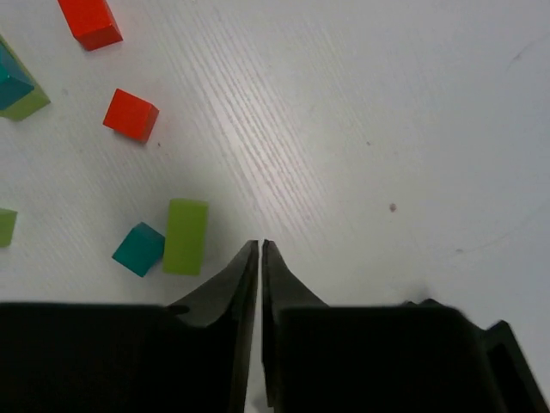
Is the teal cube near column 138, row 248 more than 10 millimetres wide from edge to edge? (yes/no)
Yes
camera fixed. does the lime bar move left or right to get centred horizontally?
Right
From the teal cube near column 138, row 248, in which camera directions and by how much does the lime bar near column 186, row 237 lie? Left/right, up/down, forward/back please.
31 millimetres to the right, 7 millimetres up, 4 millimetres forward
